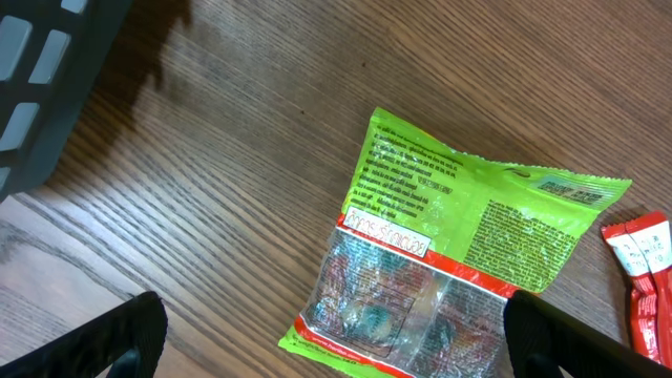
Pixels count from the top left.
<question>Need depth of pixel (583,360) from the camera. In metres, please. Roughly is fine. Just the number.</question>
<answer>0.06</answer>
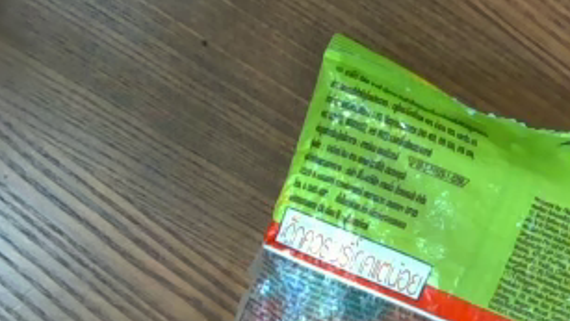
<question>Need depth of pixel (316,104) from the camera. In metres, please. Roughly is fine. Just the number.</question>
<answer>0.20</answer>
